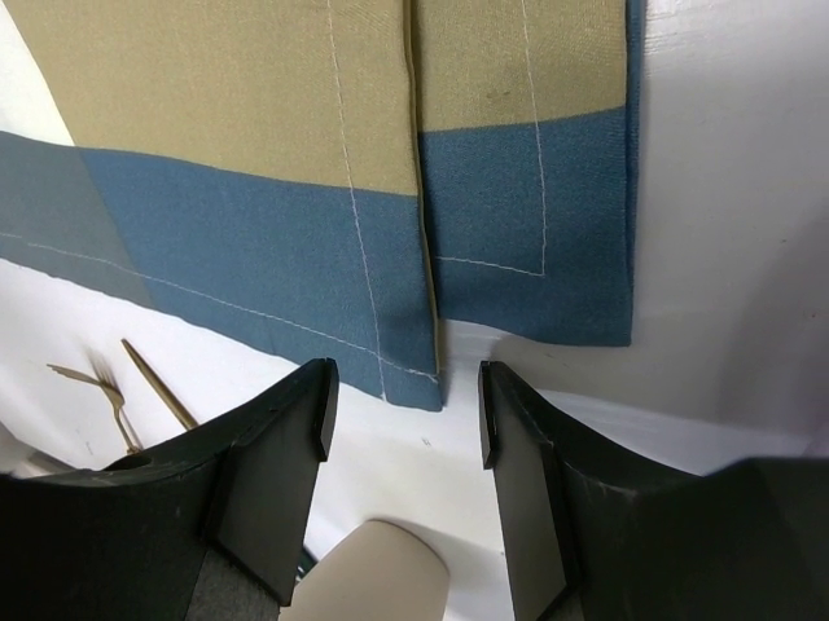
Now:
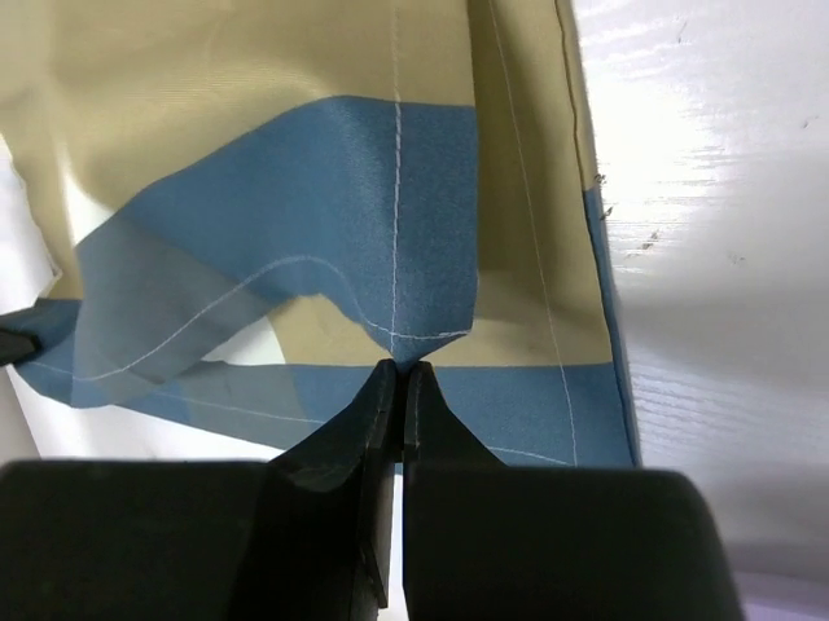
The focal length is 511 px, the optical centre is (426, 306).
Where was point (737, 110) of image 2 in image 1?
out of view
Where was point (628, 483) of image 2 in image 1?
on the gripper
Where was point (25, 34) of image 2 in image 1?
out of view
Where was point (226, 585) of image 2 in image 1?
on the gripper
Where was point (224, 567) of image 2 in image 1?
on the gripper
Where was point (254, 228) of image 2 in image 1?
out of view
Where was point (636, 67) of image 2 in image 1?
out of view
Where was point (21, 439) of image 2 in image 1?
out of view
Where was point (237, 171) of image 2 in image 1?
out of view
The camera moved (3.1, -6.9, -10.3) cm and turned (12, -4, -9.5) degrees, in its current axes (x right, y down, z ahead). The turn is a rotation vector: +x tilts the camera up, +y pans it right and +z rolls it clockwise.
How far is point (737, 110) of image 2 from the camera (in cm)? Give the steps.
In image 1: out of view, so can't triangulate
Depth ~ 11.5 cm
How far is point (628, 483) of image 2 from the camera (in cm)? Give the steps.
In image 1: it moves with the camera, so can't triangulate
Depth ~ 3.3 cm
